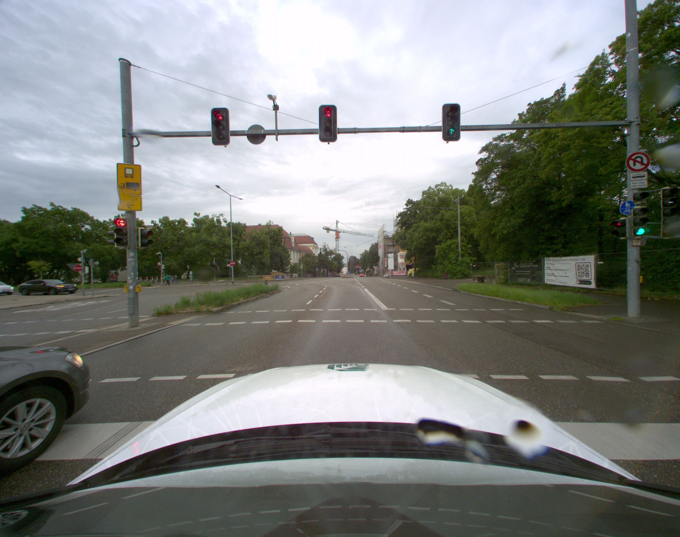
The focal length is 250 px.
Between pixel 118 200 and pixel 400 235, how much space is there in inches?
1926

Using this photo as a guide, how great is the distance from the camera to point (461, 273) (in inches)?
1310

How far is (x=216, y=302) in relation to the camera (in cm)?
1066

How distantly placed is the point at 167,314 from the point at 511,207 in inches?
822

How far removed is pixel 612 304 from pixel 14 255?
78.5 meters

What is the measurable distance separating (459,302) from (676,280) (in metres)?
8.31

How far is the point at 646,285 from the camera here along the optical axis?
11500mm

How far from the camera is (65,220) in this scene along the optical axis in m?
41.8

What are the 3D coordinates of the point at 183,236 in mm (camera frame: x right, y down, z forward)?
(-33607, -6237, 53028)

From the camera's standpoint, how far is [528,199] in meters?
14.6

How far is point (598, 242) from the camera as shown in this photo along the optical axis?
49.9 ft

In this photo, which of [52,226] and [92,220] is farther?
[92,220]

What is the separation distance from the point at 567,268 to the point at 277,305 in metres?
16.7

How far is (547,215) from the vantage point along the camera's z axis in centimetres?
1560

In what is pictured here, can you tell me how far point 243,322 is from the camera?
304 inches

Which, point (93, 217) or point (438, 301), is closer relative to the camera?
point (438, 301)

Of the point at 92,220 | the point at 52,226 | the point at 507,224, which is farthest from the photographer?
the point at 92,220

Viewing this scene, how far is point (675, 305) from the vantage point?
28.7 feet

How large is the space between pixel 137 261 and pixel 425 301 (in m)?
53.8

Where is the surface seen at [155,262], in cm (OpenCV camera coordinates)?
(-3651, -85, 4910)

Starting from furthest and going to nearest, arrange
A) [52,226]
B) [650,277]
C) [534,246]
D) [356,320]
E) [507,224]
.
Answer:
[52,226] → [534,246] → [507,224] → [650,277] → [356,320]

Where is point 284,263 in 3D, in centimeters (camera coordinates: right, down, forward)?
(-1460, -88, 6179)

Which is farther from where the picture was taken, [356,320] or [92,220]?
[92,220]
